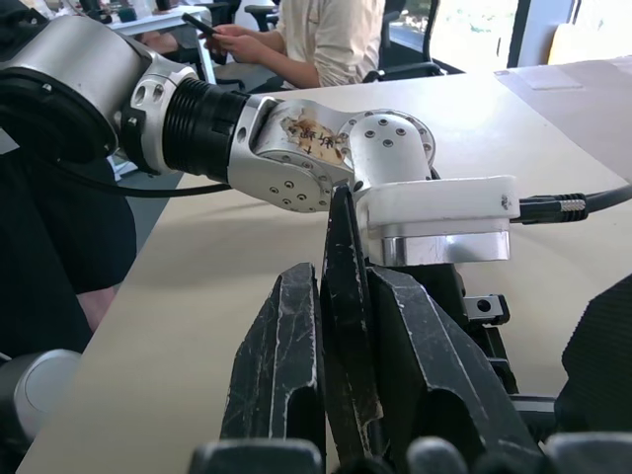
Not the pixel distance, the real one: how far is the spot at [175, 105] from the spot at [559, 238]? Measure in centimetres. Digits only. 26.2
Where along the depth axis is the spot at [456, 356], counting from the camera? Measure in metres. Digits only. 0.062
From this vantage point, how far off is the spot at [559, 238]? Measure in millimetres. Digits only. 263
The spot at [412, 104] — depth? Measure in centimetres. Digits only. 49.6
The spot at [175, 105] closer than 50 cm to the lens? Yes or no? yes
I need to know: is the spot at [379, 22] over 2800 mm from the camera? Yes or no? no
